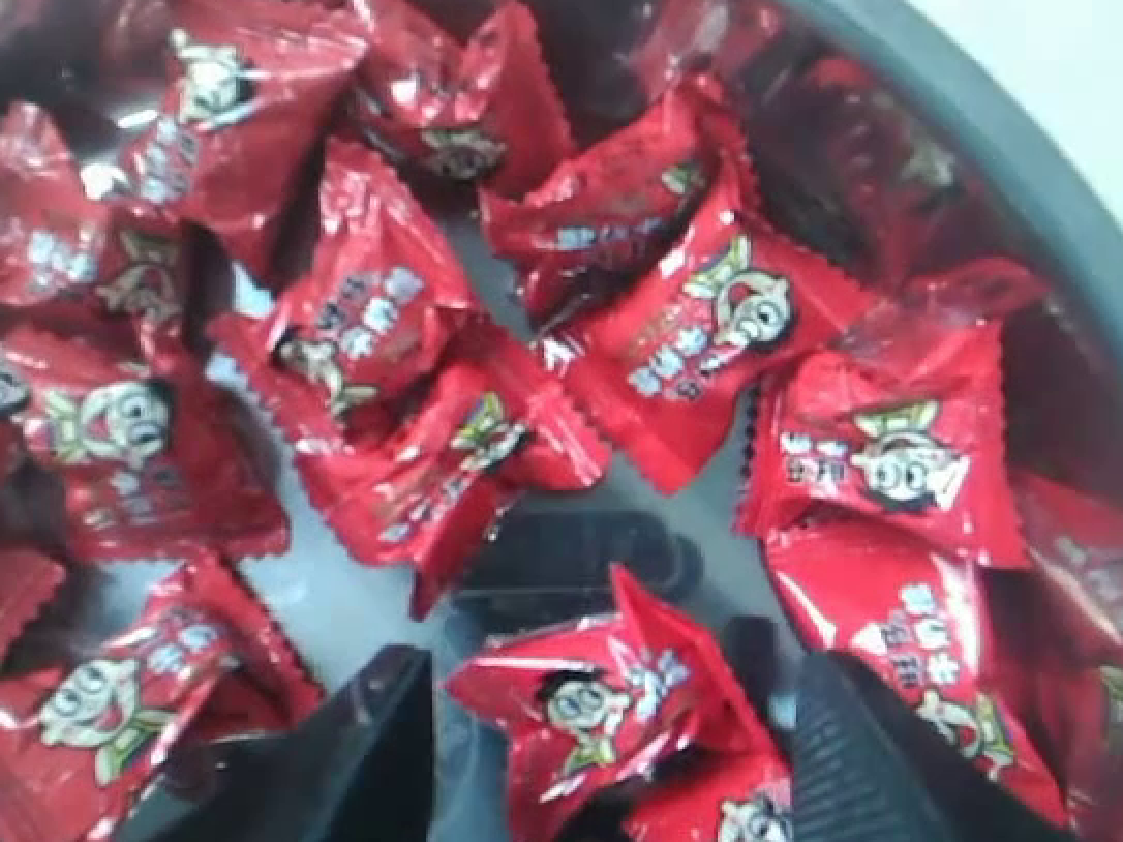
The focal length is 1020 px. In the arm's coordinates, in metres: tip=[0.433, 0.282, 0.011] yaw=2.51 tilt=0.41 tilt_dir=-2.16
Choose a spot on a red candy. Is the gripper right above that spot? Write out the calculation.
Red candy: at (263, 71)
Going straight down, the gripper lands at: (620, 704)
Offset right in the picture ≈ -0.047 m
Offset up in the picture ≈ 0.080 m
Picture right, in the arm's axes = (cos(yaw), sin(yaw)) = (cos(2.51), sin(2.51)) = (-0.807, 0.590)
Picture up, in the arm's axes = (-sin(yaw), cos(yaw)) = (-0.590, -0.807)
Move = offset right × picture right + offset up × picture up = -0.047 × (-0.807, 0.590) + 0.080 × (-0.590, -0.807) = (-0.009, -0.092) m
New position = tip + move = (0.433, 0.282) + (-0.009, -0.092) = (0.424, 0.190) m
Length of the move = √((-0.009)² + (-0.092)²) = 0.092 m
Lined up (within 0.02 m)? 0.092 ≥ 0.02, so no
